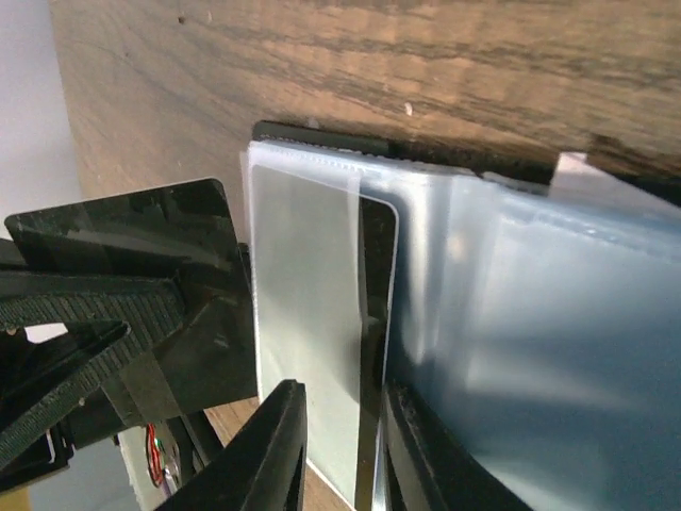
**Question:** Judging from the image, how far is the surface at (352, 158) from the surface at (250, 300) in centimeters?
**Answer:** About 6.6 cm

**Question:** Tell me the distance between the surface at (86, 227) and the surface at (101, 251). Measure in centimeters.
**Answer:** About 0.8 cm

**Question:** Would you say the surface at (86, 227) or the surface at (407, 450) is farther from the camera?
**Answer:** The surface at (86, 227)

**Question:** nearer the camera? the surface at (352, 158) or the surface at (101, 251)
**Answer:** The surface at (352, 158)

**Question:** The surface at (57, 49) is it farther from camera than the surface at (634, 226)?
**Answer:** Yes

